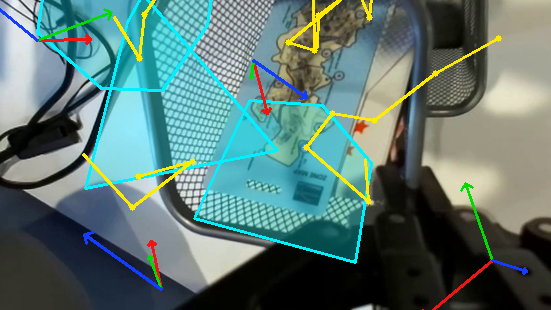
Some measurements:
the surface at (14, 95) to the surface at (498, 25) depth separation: 20.1cm
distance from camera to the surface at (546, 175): 33.7cm
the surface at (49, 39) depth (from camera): 46.0cm
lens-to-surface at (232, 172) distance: 19.8cm
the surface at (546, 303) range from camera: 8.4cm
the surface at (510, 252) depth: 10.1cm
